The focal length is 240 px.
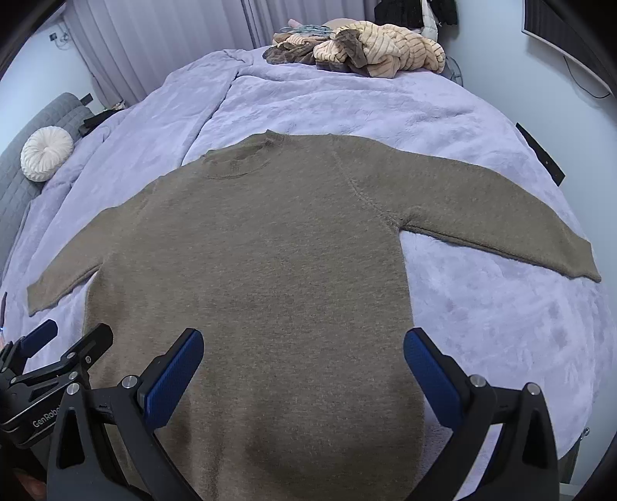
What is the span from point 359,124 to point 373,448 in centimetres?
43.3

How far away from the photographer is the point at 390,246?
0.226 metres

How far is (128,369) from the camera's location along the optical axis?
0.199m

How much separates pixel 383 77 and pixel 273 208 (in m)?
0.540

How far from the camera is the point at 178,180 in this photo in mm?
348

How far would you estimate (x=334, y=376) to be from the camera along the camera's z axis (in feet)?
0.564

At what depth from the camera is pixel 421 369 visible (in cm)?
8.8

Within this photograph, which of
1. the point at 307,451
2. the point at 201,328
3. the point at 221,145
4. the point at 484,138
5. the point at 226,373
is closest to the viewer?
the point at 307,451

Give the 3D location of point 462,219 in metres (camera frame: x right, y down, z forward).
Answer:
(0.180, -0.048, 0.221)

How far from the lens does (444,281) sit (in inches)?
7.92

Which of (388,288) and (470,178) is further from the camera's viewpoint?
(470,178)

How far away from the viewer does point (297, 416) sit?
0.157 metres

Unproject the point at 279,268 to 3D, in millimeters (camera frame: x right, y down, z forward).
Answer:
(-24, 7, 238)

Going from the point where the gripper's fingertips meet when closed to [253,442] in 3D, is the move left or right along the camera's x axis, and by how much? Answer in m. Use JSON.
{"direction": "left", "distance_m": 0.041}

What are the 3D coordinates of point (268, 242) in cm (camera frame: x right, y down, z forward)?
(-3.8, -2.2, 25.9)

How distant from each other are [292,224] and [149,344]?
216 mm

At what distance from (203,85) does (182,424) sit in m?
0.991

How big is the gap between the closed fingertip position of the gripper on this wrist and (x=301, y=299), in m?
0.088

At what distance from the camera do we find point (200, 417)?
0.542 feet

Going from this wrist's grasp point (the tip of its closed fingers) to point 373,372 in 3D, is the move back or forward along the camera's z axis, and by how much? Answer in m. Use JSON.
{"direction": "forward", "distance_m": 0.037}

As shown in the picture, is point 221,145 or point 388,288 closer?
point 388,288

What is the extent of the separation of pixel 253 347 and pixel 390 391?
123 mm

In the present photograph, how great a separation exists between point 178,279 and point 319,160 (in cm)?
24.6

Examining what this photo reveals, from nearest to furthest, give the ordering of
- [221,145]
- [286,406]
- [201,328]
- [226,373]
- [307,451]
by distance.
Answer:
[307,451] → [286,406] → [226,373] → [201,328] → [221,145]

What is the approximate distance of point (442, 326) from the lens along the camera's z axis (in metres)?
0.180

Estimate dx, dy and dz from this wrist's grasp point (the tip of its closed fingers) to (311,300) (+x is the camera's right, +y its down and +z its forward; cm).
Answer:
(0.6, -0.1, 8.6)

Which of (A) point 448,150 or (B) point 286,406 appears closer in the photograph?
(B) point 286,406
